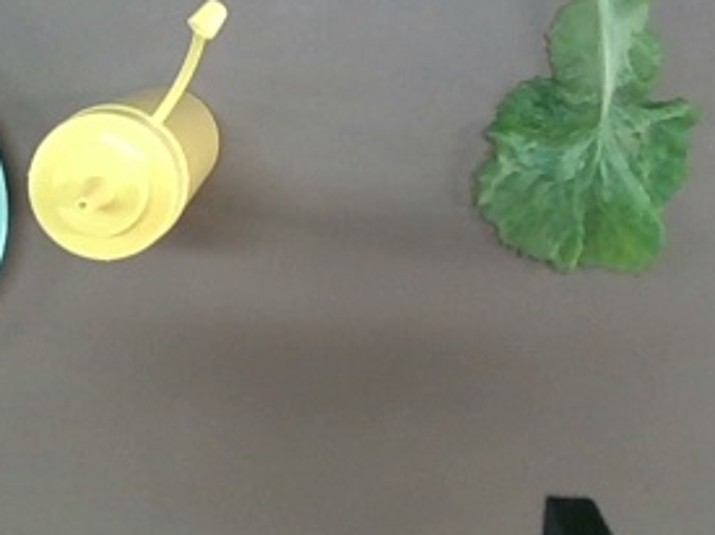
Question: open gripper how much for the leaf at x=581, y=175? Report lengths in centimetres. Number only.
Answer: 10.7

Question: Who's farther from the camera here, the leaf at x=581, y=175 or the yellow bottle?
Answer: leaf

